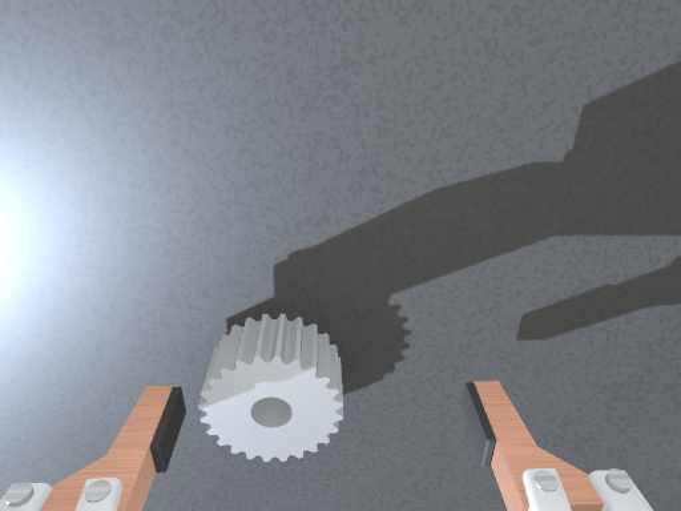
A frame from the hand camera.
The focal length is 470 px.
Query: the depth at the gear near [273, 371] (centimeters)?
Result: ~11.8 cm
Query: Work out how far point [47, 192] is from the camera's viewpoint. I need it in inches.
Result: ~4.5 in
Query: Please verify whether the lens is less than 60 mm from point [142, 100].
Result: no
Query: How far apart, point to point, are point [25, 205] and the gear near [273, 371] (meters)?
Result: ~0.073 m
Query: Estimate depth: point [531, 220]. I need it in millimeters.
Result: ~121 mm
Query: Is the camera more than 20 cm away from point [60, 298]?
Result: no
